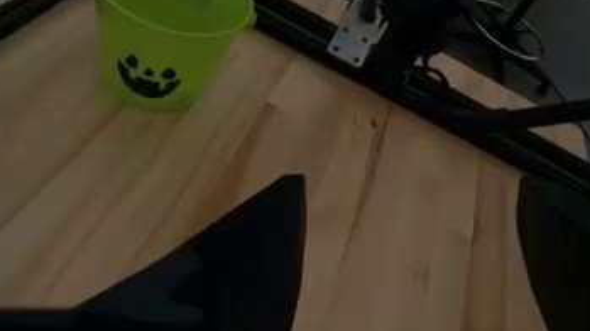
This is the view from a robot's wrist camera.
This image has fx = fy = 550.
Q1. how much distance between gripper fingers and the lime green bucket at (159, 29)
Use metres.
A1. 0.416

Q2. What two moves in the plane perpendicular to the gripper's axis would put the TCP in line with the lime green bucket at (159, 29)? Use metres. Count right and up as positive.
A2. (-0.191, -0.040)

